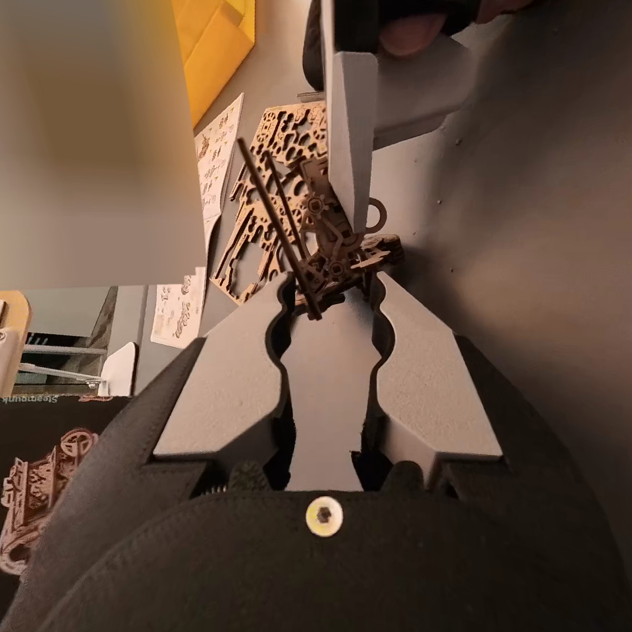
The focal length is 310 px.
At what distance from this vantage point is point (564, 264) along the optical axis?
11.3 centimetres

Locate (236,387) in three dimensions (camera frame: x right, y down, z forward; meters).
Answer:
(-0.020, 0.017, 0.080)

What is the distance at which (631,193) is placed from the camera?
10.1 cm

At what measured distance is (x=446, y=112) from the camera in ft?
0.38

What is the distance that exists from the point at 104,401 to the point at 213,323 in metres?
0.17

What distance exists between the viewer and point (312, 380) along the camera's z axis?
20.0cm

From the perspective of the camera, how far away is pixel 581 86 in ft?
0.38

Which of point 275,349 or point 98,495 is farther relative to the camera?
point 275,349

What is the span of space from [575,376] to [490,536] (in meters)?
0.09

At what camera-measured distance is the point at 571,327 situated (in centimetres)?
10.9

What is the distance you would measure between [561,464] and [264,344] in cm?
7.5

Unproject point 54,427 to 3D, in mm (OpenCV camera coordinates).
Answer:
(-258, 109, 330)

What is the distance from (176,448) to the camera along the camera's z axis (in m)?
0.07

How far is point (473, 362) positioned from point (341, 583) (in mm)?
60

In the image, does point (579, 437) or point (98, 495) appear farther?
point (579, 437)

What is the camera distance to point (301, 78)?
27.3cm

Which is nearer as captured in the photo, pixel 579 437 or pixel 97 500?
pixel 97 500

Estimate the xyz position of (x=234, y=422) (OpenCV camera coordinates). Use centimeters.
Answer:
(-1.8, 2.3, 7.2)

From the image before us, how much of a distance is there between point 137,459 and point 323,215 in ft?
0.36

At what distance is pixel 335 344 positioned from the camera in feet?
0.63

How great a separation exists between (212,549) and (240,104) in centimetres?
42.5
